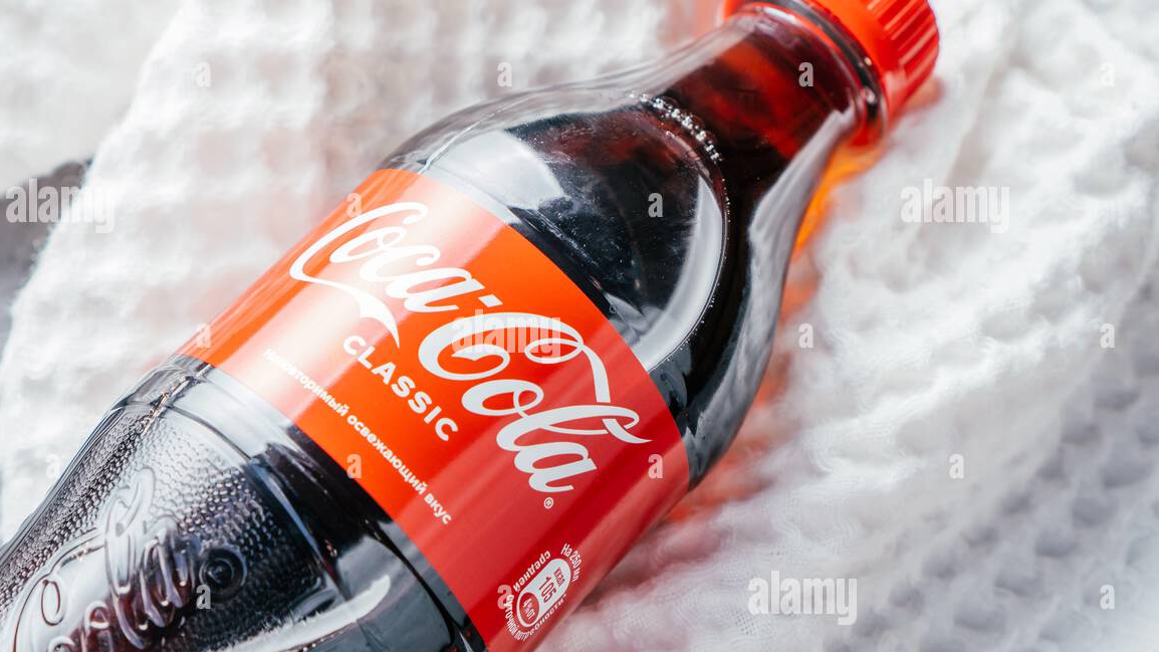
Measured point to point, the red label at x=463, y=398 and the red bottle cap at x=864, y=4 are 9.1 centimetres apart.
The longest measurement of the red label at x=463, y=398 is around 6.3 centimetres.
The red label at x=463, y=398 has a depth from the camera of 23.5 centimetres.
From where the picture was taken, the red bottle cap at x=864, y=4 is about 26.4 centimetres away.
